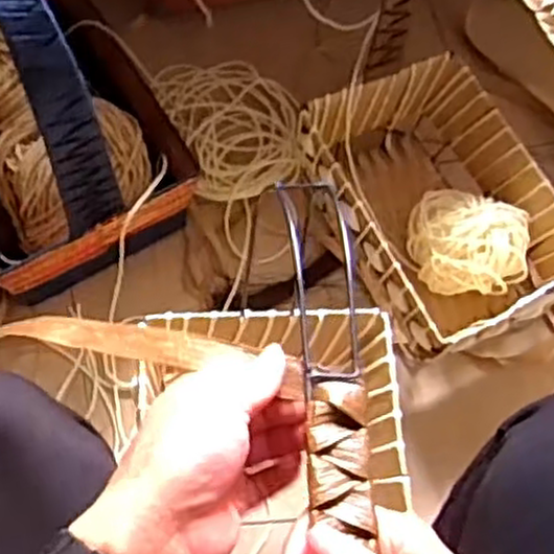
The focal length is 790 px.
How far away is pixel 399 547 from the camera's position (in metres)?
0.361

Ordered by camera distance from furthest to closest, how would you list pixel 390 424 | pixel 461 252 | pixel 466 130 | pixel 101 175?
1. pixel 466 130
2. pixel 461 252
3. pixel 101 175
4. pixel 390 424

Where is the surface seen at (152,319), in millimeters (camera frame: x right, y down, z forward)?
(-112, 38, 705)

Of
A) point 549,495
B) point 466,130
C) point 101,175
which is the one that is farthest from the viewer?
point 466,130

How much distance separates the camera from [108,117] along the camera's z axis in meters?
0.954

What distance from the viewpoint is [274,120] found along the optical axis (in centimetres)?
113.5

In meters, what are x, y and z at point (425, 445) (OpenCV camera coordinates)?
(0.185, 0.212, 0.993)

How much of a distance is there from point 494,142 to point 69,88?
0.579 metres

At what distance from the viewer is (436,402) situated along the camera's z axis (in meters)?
1.011

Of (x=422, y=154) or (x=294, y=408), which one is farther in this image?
(x=422, y=154)

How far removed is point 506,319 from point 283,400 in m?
0.558

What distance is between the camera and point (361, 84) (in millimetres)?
998

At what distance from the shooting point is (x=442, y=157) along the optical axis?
3.700 feet

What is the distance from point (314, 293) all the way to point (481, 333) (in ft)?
0.823

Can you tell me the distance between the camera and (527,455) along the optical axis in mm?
553

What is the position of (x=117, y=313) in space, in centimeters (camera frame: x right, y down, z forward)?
(-21.1, 4.8, 103.7)

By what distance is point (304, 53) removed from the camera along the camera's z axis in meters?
1.224

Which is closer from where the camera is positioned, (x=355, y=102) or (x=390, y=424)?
(x=390, y=424)

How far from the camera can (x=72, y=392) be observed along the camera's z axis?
37.99 inches

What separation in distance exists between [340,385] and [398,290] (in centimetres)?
53.3

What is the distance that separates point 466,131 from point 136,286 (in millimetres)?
484

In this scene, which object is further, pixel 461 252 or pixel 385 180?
pixel 385 180

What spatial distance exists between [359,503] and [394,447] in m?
0.307
